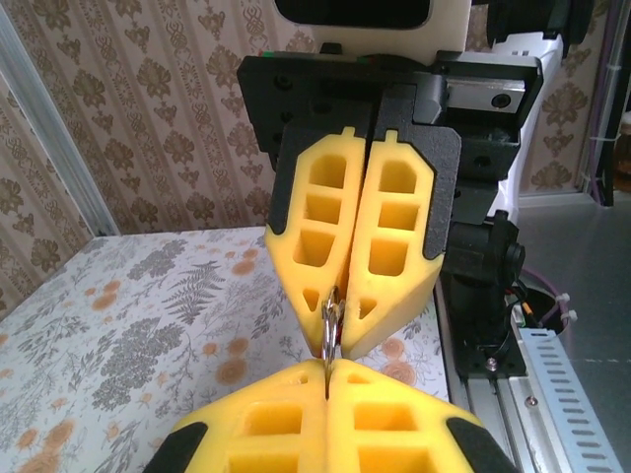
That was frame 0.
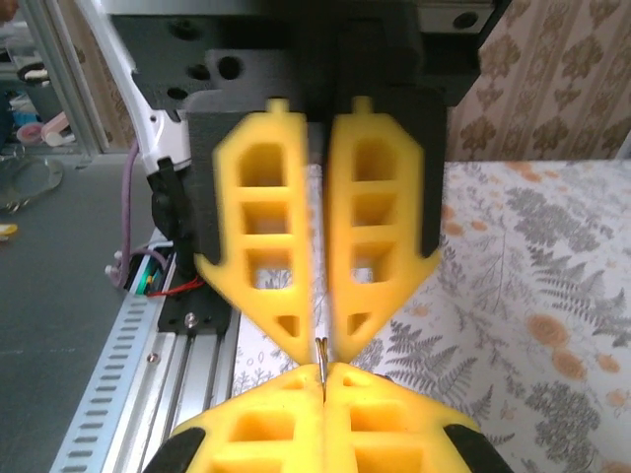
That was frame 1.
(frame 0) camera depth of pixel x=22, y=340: 59 cm
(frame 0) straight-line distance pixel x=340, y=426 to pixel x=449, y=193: 7 cm
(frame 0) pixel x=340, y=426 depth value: 6 cm
